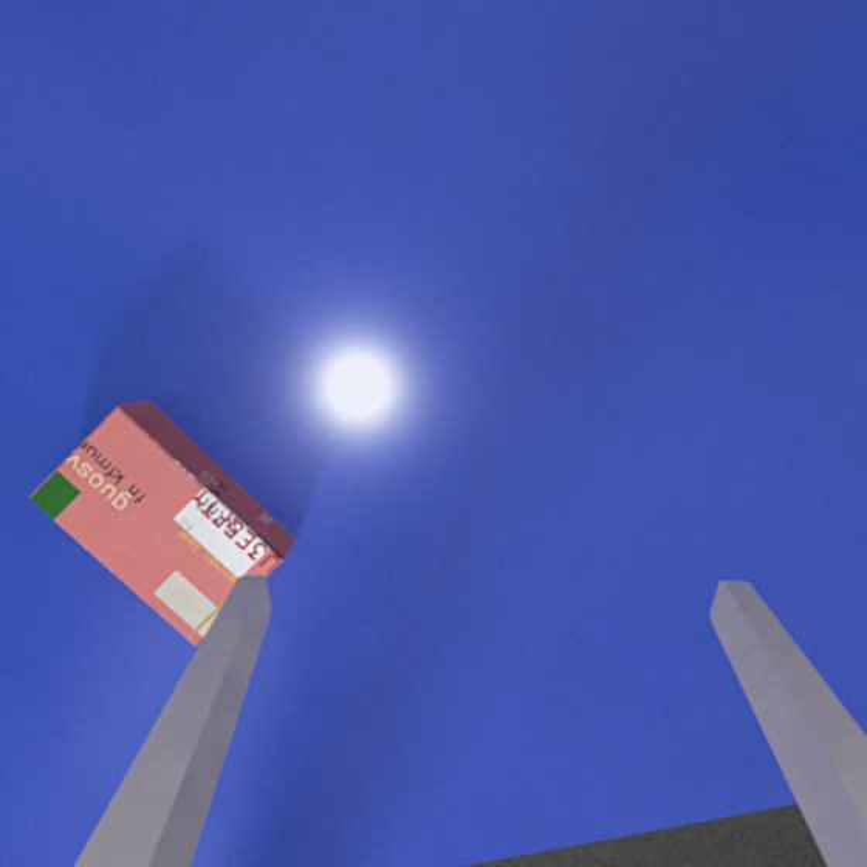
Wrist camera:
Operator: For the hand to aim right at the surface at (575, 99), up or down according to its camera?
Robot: up
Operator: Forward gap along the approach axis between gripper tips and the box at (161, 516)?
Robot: ~8.8 cm
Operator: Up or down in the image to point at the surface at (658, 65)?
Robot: up
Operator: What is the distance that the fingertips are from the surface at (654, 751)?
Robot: ~21.3 cm
